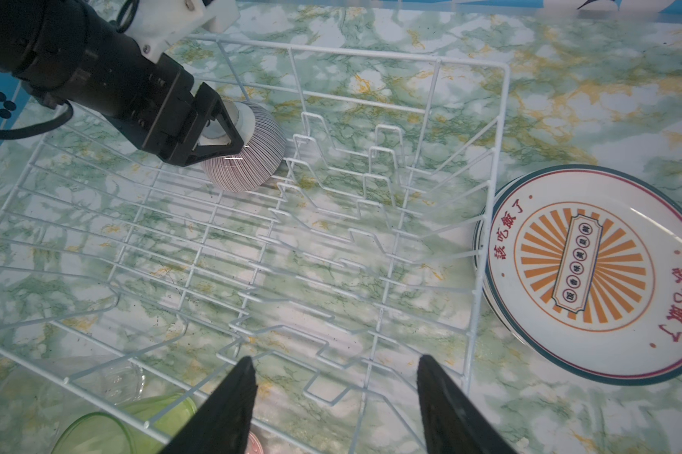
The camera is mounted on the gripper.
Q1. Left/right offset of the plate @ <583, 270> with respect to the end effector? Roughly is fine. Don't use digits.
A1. twenty-three centimetres right

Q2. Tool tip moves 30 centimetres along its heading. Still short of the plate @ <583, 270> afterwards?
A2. no

